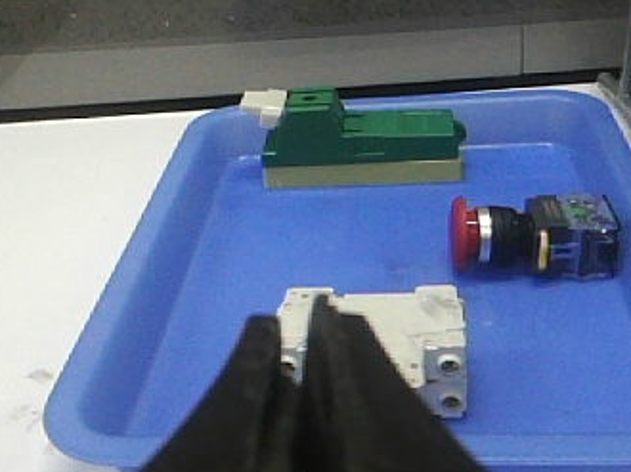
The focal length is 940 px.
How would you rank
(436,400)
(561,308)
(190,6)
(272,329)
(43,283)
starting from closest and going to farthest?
1. (272,329)
2. (436,400)
3. (561,308)
4. (43,283)
5. (190,6)

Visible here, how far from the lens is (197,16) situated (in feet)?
2.186

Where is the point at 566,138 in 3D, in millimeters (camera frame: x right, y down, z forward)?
(155, -60, 576)

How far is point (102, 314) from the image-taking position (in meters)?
0.415

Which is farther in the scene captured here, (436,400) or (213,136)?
(213,136)

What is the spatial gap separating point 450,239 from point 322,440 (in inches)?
15.84

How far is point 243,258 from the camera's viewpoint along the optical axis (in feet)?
1.638

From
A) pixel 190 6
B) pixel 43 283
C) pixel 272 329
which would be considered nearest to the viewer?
pixel 272 329

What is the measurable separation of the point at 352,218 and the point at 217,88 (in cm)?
22.3

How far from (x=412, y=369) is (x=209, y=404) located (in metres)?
0.259

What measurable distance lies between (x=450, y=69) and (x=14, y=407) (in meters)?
0.409

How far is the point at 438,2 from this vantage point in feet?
2.144

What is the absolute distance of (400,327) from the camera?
1.232 feet

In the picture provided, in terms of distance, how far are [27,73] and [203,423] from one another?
2.141ft

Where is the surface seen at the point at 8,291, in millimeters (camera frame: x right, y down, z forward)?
(-162, 29, 499)

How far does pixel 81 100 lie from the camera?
70.9 cm

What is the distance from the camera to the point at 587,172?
1.741 feet

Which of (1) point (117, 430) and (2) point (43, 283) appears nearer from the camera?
(1) point (117, 430)

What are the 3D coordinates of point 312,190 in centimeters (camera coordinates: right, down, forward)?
(-0.2, -2.8, 56.1)

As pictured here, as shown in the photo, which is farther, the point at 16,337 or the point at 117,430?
the point at 16,337

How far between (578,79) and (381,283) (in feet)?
1.003

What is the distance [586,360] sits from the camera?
0.403 meters

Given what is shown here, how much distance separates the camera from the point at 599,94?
0.651 metres
